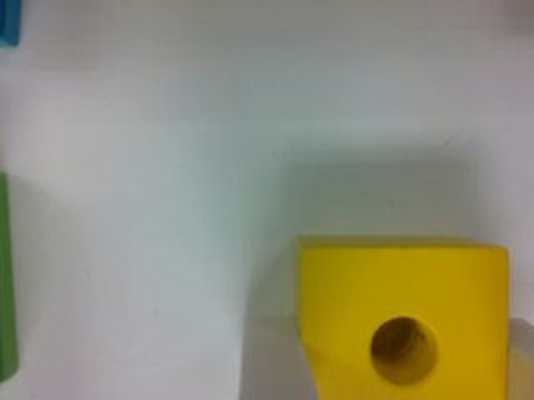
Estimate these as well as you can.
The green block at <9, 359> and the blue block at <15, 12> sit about 0.100 meters from each other.
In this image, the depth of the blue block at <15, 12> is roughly 0.147 meters.
